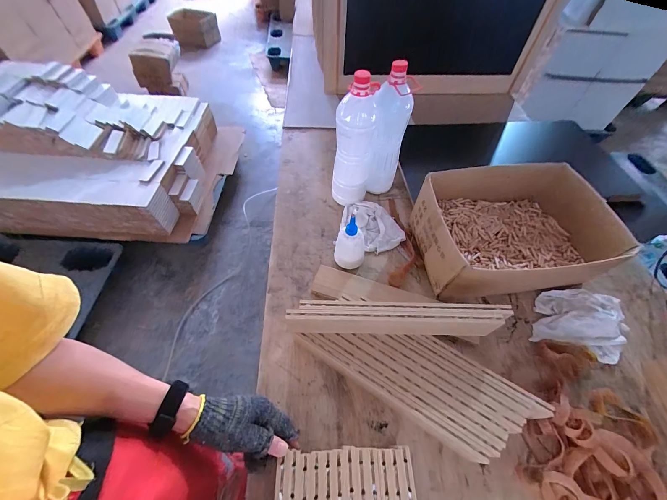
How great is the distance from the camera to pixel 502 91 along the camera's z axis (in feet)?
3.629

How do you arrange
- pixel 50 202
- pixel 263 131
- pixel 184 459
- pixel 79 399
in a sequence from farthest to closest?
pixel 263 131 > pixel 50 202 > pixel 184 459 > pixel 79 399

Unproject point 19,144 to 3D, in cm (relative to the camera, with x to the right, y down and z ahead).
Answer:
(-147.0, -49.4, 131.1)

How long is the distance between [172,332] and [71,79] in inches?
57.14

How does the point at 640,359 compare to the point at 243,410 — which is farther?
the point at 640,359

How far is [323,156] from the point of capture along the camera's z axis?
2.775 feet

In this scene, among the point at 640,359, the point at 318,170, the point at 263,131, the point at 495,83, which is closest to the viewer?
the point at 640,359

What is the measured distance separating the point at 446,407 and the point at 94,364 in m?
0.484

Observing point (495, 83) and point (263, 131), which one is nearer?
point (495, 83)

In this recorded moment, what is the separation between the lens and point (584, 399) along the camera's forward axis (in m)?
0.499

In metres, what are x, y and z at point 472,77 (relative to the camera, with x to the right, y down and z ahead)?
(0.529, -0.656, 1.066)

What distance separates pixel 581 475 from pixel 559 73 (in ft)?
7.761

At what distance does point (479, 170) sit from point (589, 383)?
0.460m

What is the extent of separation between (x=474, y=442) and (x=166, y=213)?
1.581 metres

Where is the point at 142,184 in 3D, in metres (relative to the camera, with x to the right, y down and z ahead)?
(-0.954, -0.327, 1.399)

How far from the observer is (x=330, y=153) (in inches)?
34.18

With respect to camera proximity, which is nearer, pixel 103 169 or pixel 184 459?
pixel 184 459

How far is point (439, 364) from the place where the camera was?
472 mm

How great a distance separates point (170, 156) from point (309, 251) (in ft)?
4.086

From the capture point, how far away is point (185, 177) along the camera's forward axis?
4.869 ft

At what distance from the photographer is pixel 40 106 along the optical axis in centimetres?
136.1

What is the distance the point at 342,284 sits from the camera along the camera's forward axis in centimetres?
59.8

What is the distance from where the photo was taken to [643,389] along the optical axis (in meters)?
0.512
